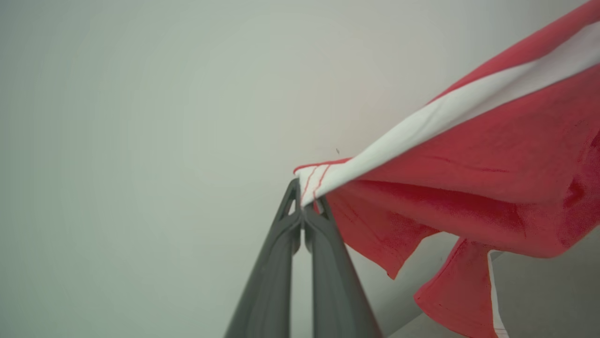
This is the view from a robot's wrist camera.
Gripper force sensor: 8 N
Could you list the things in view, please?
A dark two-jawed gripper and a piece of red and white fabric are in view against a pale background.
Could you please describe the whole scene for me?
A dark gripper is pinching the end of a piece of red and white fabric, which stretches away to the right in loose folds. Behind it is a plain, pale grey background, with a slightly darker grey area at the lower right.
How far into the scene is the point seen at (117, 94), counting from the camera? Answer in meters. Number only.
0.248
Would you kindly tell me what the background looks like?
Plain and pale grey.
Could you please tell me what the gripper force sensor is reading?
8 N.
